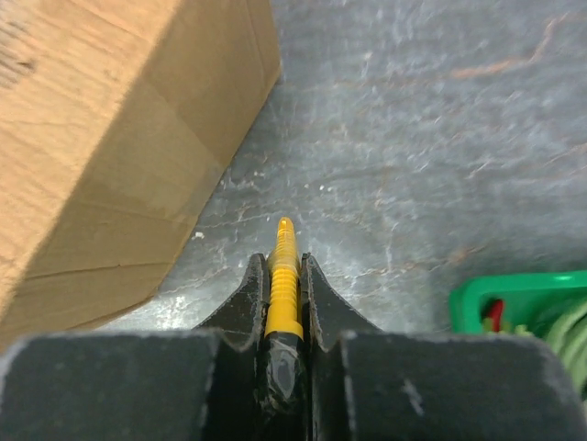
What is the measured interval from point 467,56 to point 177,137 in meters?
0.284

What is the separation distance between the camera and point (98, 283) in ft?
0.666

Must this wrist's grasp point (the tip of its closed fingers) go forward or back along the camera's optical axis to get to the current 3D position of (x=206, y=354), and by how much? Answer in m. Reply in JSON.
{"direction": "back", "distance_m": 0.109}

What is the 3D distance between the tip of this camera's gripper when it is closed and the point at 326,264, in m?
0.172

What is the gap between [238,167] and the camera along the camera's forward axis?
326mm

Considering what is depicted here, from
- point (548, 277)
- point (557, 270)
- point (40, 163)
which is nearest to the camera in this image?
point (40, 163)

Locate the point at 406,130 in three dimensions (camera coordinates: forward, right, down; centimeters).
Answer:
(32.7, 10.5, -8.3)

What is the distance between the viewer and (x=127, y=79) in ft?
0.481

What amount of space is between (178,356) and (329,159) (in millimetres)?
302

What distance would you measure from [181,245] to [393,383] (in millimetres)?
298

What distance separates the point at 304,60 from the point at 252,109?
8.1cm

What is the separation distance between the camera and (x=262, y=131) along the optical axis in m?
0.329

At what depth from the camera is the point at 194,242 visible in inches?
12.64

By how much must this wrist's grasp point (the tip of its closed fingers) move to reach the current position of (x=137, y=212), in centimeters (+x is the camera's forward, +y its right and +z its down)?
(5.5, -8.6, -2.3)

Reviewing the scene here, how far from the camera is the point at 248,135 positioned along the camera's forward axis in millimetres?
328

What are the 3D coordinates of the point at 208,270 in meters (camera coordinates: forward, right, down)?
(0.318, -0.074, 0.044)

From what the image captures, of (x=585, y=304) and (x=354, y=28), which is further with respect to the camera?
(x=354, y=28)

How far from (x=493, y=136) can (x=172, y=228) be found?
292 mm

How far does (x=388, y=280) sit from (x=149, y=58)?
9.89 inches

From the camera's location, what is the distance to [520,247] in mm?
315

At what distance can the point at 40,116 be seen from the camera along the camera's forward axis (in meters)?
0.146

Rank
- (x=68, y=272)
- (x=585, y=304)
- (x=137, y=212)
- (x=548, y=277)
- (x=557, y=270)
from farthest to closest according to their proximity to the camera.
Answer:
(x=557, y=270)
(x=585, y=304)
(x=548, y=277)
(x=137, y=212)
(x=68, y=272)

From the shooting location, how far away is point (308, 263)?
13.3 centimetres

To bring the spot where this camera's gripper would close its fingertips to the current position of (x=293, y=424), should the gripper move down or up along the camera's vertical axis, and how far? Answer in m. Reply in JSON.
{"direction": "down", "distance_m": 0.028}

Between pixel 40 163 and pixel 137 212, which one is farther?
pixel 137 212

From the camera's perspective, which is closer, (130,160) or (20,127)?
(20,127)

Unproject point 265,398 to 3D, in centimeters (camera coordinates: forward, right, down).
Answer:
(8.3, -0.6, 4.1)
